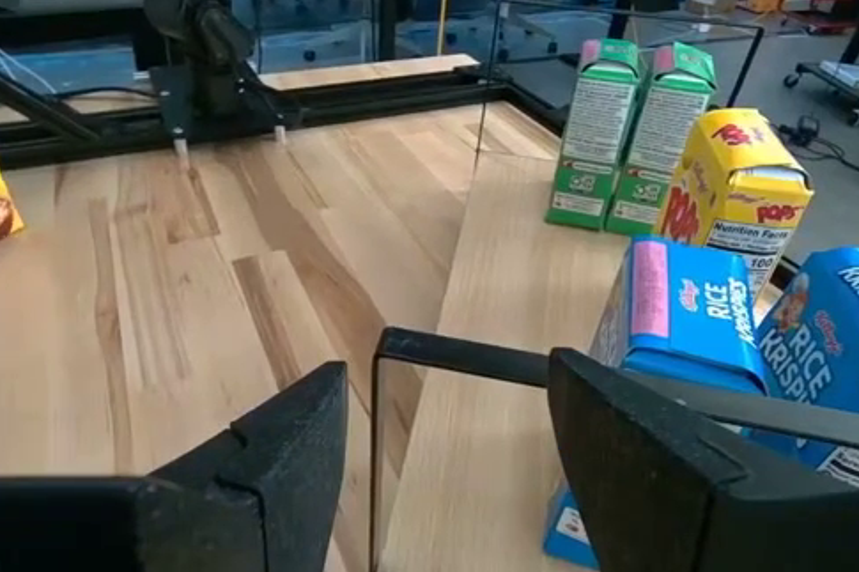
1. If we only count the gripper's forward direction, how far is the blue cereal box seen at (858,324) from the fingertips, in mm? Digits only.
74
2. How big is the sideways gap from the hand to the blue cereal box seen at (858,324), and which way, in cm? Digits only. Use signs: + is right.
14.1
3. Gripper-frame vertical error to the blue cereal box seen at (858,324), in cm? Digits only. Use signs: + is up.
-2.6
